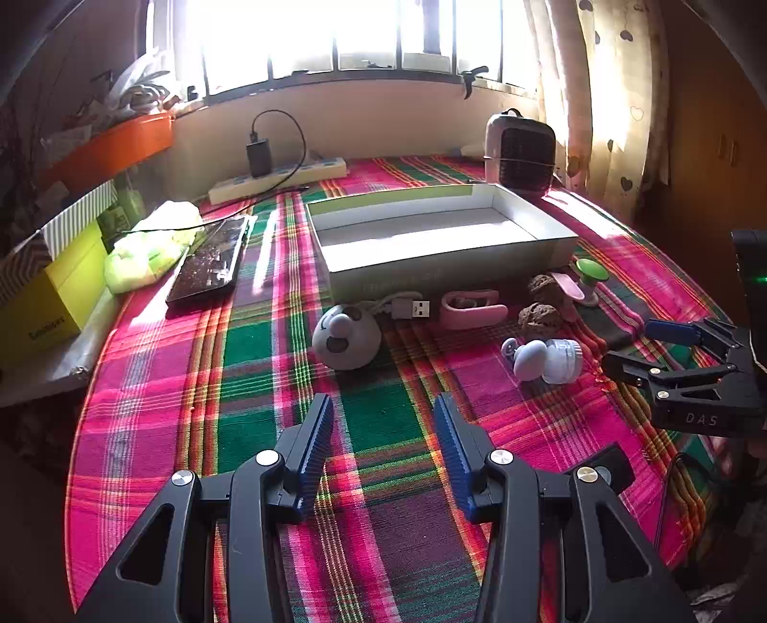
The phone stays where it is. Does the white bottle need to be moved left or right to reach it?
Left.
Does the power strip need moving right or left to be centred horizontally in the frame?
Right.
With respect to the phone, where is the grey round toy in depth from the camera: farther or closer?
Closer.
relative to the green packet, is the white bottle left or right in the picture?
Right.
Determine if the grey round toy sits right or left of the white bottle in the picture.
Left.
